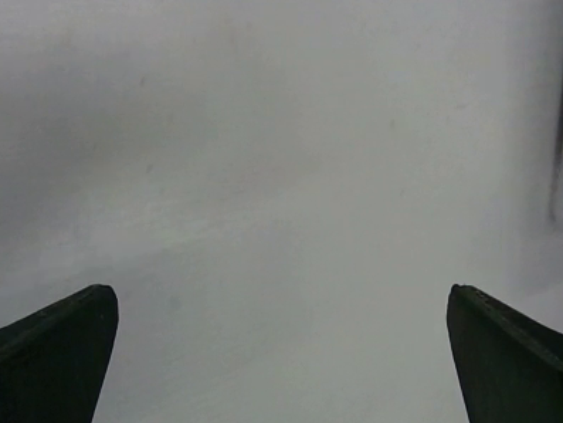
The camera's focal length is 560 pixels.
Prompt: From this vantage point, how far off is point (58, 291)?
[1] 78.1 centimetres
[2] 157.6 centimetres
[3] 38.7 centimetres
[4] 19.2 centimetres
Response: [4]

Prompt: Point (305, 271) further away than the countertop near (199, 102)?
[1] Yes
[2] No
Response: [1]

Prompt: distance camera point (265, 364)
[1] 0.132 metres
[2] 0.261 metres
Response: [2]

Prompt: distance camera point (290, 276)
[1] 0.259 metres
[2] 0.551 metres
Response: [1]

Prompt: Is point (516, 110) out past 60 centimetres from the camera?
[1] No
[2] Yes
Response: [1]

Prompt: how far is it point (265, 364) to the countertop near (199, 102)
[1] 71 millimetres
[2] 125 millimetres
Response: [2]

